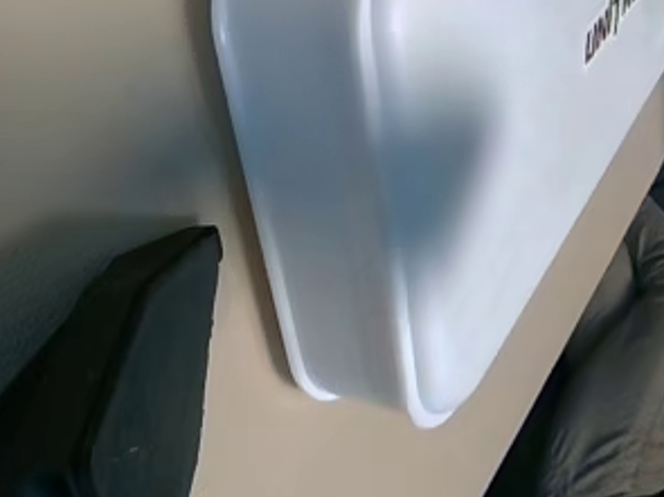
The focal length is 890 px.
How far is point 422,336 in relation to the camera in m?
0.14

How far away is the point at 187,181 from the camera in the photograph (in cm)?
13.1

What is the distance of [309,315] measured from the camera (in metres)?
0.14

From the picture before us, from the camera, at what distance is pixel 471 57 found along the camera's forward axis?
0.13m

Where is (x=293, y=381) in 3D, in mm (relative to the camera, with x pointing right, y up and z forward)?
(-6, -24, 163)

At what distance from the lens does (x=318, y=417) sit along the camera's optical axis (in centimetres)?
17.6

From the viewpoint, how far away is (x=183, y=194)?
5.17 inches

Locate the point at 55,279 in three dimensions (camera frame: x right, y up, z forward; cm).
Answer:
(-3.5, -0.4, 11.6)

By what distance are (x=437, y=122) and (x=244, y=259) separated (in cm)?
4.0

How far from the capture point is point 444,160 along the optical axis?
132 mm

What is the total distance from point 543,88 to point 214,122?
2.53 inches

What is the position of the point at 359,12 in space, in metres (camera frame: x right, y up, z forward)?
(0.004, 0.030, 0.111)

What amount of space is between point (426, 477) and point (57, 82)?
6.14 inches

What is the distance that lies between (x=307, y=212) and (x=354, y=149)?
0.01 meters

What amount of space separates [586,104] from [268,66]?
9.2cm

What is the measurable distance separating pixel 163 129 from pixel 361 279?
36mm

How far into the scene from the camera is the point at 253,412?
15.7 centimetres

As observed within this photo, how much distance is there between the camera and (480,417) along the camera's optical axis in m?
0.26
